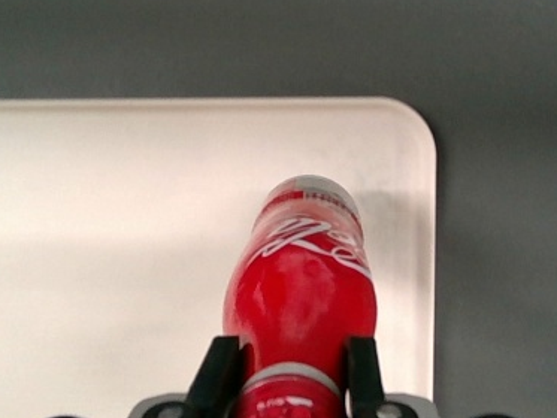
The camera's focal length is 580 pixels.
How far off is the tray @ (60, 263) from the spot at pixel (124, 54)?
Approximately 0.143 meters.
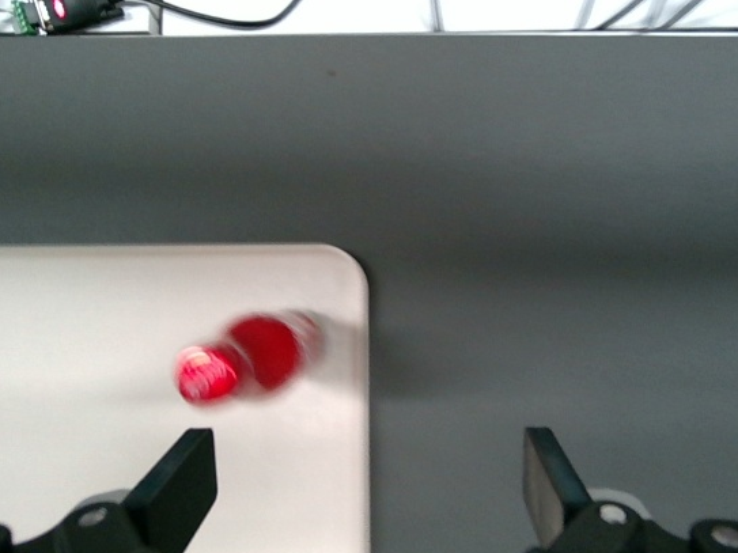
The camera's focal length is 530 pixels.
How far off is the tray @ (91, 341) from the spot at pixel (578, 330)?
Approximately 0.388 meters.
